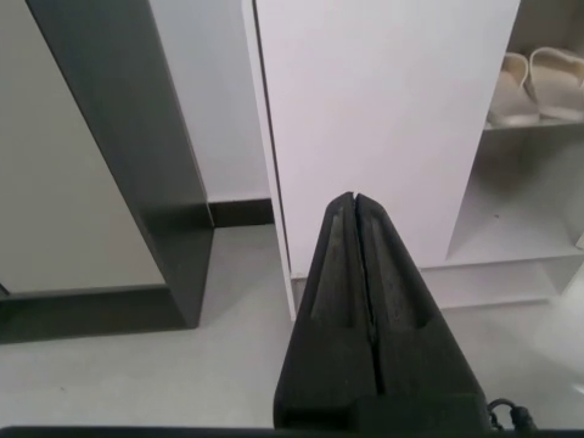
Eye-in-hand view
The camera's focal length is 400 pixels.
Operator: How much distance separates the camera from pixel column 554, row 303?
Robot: 72.2 cm.
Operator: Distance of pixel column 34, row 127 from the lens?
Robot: 43.8 cm.
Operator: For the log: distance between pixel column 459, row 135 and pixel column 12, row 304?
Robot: 77.6 cm.
